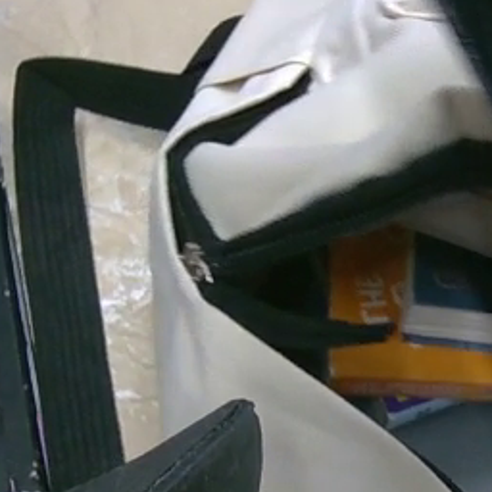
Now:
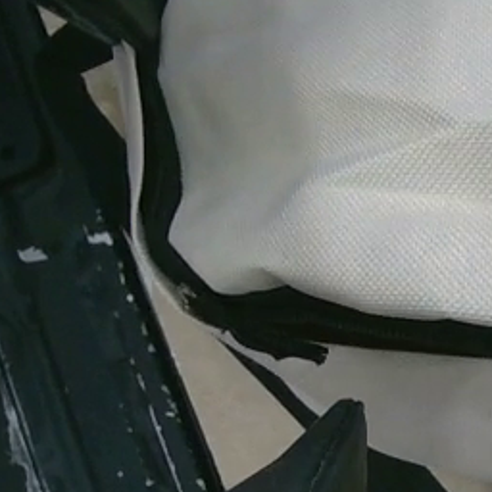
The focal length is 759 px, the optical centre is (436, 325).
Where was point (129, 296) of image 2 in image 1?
out of view
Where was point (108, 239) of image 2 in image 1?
out of view
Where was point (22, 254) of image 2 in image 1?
out of view
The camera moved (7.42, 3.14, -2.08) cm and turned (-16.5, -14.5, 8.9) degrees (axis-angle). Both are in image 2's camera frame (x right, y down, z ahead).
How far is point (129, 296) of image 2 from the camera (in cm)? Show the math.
In image 1: out of view, so can't triangulate
Depth by eye ≈ 30.7 cm
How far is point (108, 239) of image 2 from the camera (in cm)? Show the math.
In image 1: out of view, so can't triangulate
Depth by eye ≈ 31.1 cm
